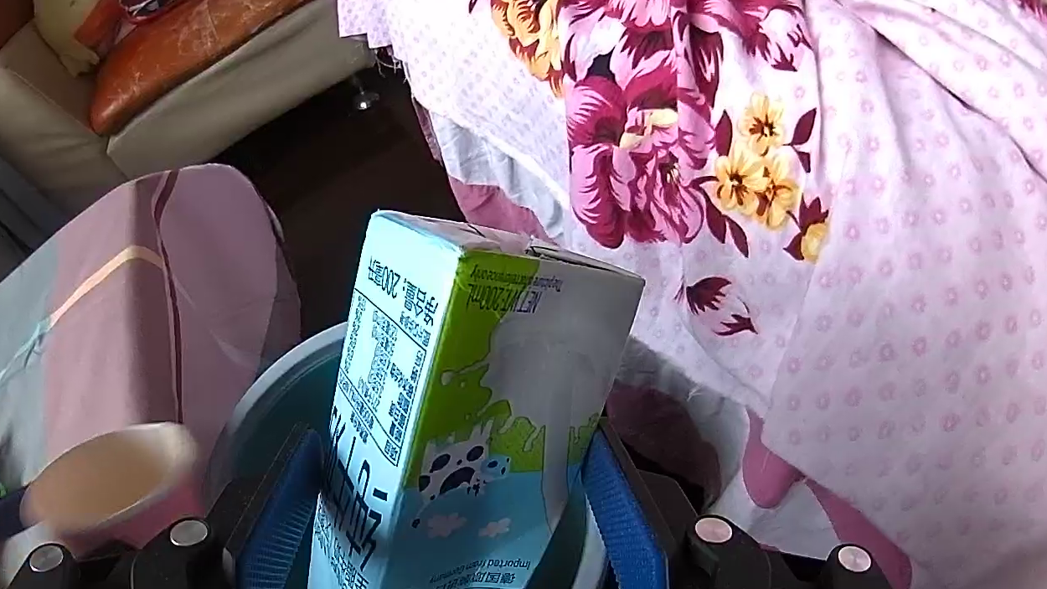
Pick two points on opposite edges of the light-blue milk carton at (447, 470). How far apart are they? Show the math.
True span ≈ 5.4 cm
Opposite edges: (328, 443), (567, 498)
Span in pixels = √((567 − 328)² + (498 − 443)²) = 245 px
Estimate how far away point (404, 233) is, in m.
0.094
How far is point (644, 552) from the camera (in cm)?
7.3
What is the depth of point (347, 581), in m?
0.103
